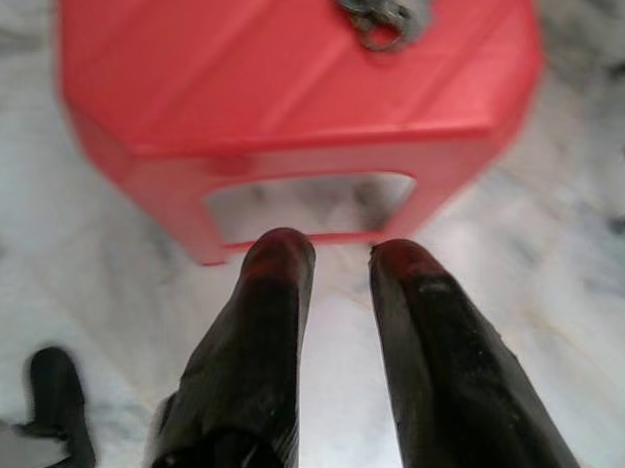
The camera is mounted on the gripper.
* **stool position in the image:** 244,78
* **the keys at 380,6 depth estimate (millimetres):** 199
* **distance camera to the surface at 9,391 (millimetres):** 587
